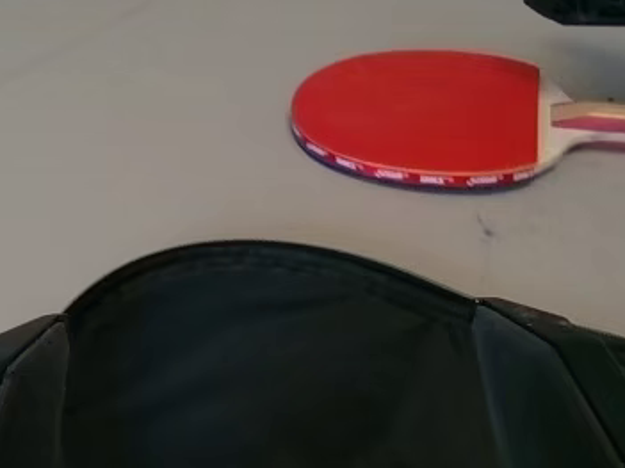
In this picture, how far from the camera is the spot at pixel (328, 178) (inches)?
In camera coordinates, the spot at pixel (328, 178) has a depth of 15in.
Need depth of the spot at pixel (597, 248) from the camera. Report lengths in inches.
Seen from the camera, the spot at pixel (597, 248) lies at a depth of 14in.
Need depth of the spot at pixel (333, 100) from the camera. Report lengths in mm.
The estimated depth of the spot at pixel (333, 100) from the camera is 442mm.
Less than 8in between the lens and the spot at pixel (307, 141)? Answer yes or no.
no
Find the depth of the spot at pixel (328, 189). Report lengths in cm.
The depth of the spot at pixel (328, 189) is 38cm.
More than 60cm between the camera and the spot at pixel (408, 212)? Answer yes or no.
no
